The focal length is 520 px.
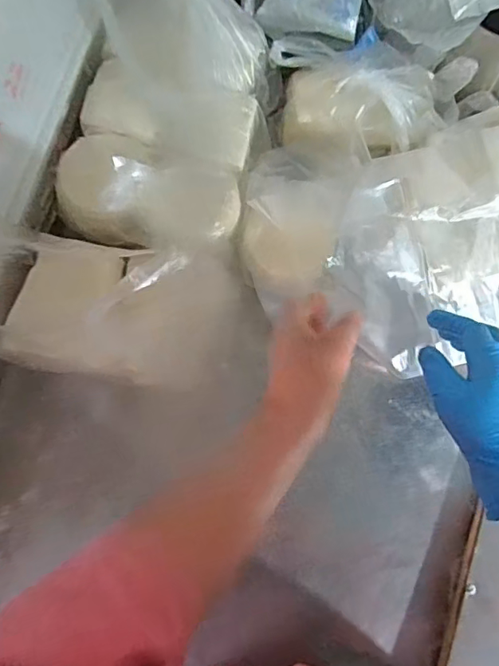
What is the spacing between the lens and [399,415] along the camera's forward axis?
0.51m

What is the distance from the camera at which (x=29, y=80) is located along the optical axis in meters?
0.47

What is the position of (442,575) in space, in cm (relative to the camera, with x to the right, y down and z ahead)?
(18.6, 23.4, 48.1)

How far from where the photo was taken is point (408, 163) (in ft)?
1.61

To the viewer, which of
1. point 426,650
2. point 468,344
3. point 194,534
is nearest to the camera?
point 194,534

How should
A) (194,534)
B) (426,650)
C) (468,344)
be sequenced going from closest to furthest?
(194,534) < (468,344) < (426,650)

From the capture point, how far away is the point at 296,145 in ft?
1.78

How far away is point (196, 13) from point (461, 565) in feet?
1.86

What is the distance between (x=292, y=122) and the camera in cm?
54.5

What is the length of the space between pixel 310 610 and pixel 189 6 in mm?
563

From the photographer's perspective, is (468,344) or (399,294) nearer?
(468,344)

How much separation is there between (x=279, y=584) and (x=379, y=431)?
0.17m

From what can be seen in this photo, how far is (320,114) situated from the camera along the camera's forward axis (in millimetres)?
536

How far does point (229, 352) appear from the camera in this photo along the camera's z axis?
509 mm

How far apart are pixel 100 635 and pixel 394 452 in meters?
0.33

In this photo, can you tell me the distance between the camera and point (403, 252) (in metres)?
0.48

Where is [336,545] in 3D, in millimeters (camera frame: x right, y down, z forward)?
(84, 205, 486)

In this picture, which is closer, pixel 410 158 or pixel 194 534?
pixel 194 534

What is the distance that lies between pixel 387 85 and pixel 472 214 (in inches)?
6.05

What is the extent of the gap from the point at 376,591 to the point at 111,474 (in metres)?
0.28

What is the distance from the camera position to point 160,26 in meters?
0.49

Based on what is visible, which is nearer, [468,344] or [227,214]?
[468,344]

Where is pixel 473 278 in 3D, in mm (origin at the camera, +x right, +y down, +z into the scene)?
(222, -53, 500)
